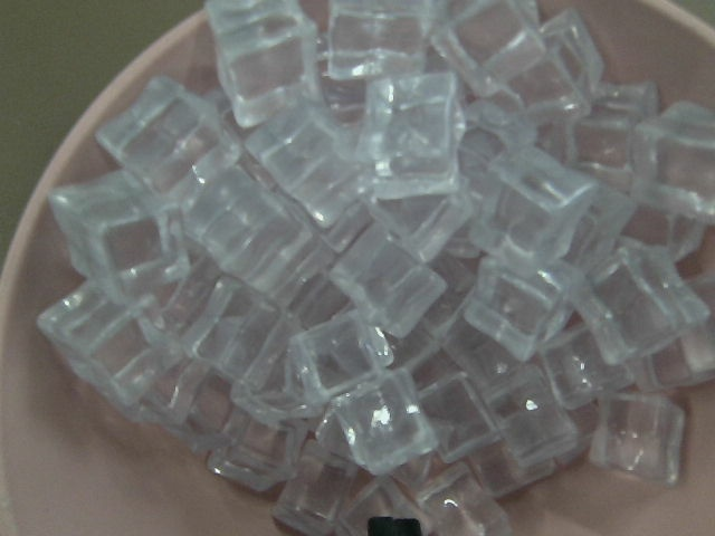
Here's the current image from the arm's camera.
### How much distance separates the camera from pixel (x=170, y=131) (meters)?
0.13 m

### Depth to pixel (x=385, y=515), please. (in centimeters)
17 cm

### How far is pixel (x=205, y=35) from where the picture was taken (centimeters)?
12 cm

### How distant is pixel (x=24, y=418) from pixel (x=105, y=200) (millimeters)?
56 mm

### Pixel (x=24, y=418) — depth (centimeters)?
12 cm

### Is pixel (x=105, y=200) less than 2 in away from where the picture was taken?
No

